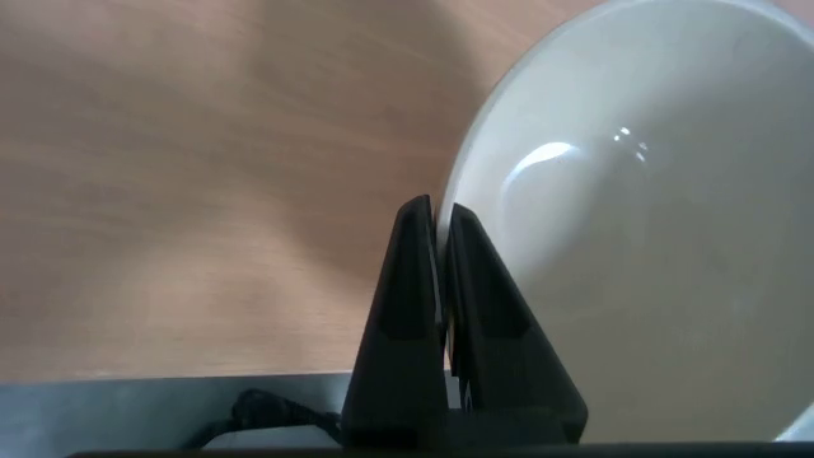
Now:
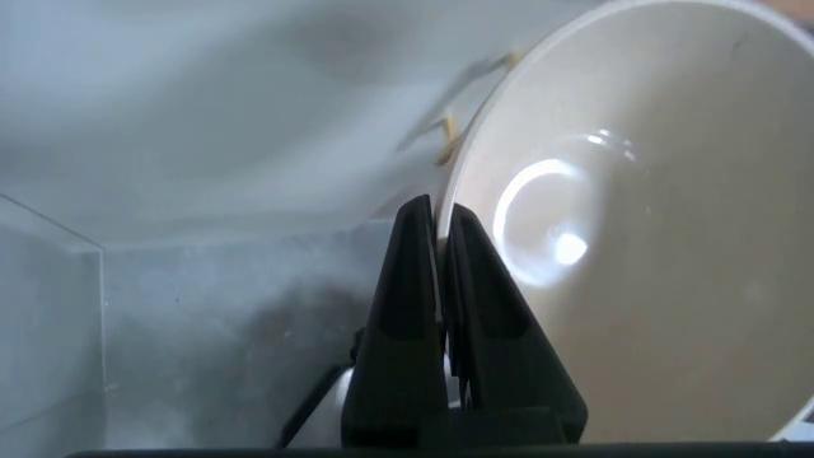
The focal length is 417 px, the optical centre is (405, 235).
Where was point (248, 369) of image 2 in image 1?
[116, 413]
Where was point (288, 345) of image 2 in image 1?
[166, 392]
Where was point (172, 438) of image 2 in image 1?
out of view
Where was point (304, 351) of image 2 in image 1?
[182, 401]
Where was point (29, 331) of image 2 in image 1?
out of view
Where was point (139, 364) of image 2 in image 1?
out of view
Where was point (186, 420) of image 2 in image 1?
out of view
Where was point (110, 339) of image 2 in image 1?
out of view
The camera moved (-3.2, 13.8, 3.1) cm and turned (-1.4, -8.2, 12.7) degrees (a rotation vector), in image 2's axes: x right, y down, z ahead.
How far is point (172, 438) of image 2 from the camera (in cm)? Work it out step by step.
In image 1: out of view, so can't triangulate
Depth ≈ 69.3 cm
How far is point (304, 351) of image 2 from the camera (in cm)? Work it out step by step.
In image 1: (182, 401)
Lens distortion: small
With the camera's turn undone = (182, 401) rotated by (1.4, 8.2, -12.7) degrees = (292, 416)
Shift in y = 416 - 351 = 65 px
Pixels from centre = 416 - 235 = 181 px
Depth = (focal length * move down - pixels from centre * move ahead) / shift = (417 * 13.8 - 181 * 3.1) / 65 = (5754.6 - 561.1) / 65 = 5193.5 / 65 = 79.9 cm
